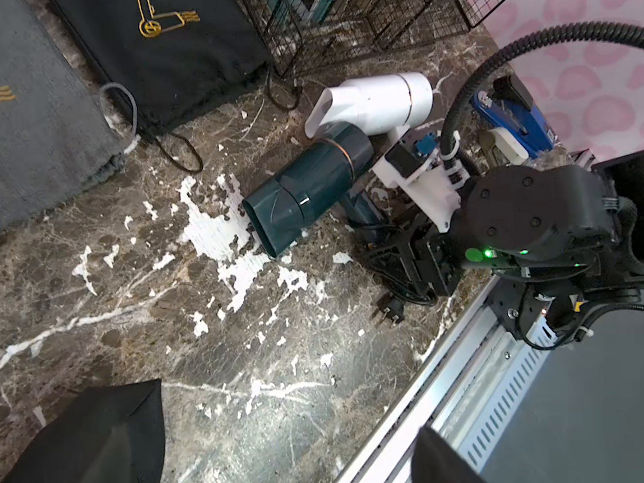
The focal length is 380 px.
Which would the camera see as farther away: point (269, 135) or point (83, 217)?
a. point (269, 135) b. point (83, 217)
a.
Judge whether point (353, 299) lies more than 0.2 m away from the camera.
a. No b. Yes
b.
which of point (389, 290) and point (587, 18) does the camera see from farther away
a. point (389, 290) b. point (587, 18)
b.
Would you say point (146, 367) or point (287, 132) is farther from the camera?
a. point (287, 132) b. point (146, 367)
a.
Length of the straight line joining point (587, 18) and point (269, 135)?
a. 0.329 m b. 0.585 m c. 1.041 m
b.
